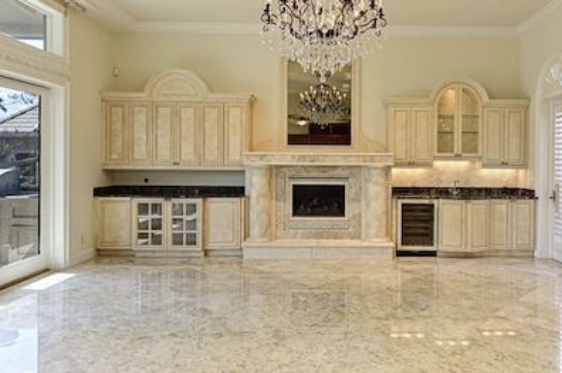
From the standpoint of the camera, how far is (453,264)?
6.14 meters

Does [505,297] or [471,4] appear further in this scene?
[471,4]

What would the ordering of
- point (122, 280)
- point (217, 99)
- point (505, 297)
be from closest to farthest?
point (505, 297) < point (122, 280) < point (217, 99)

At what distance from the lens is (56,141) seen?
5958 mm

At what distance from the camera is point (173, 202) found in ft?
22.4

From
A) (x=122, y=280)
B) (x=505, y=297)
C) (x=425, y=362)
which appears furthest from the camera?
(x=122, y=280)

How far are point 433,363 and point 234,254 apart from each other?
4311 mm

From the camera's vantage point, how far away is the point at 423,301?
4387 mm

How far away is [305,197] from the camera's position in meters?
6.99

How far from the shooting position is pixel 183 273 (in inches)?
230

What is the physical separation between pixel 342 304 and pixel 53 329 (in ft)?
8.31

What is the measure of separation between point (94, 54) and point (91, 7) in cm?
81

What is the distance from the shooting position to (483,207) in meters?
6.52

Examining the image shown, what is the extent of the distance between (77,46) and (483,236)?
20.9 ft

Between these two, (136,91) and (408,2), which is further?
(136,91)

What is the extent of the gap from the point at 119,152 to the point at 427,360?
5602 mm

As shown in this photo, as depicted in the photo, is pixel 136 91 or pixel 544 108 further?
pixel 136 91

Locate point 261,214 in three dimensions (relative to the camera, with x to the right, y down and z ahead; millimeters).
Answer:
(-271, 438, 6790)

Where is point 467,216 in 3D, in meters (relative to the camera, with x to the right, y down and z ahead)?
(2.84, 0.46, 6.53)

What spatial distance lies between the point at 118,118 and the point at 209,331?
4435 millimetres

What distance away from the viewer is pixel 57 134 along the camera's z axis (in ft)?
19.5

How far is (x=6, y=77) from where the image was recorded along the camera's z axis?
5132mm

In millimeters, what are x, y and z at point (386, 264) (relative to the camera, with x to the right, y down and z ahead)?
(1507, 1109, 6164)
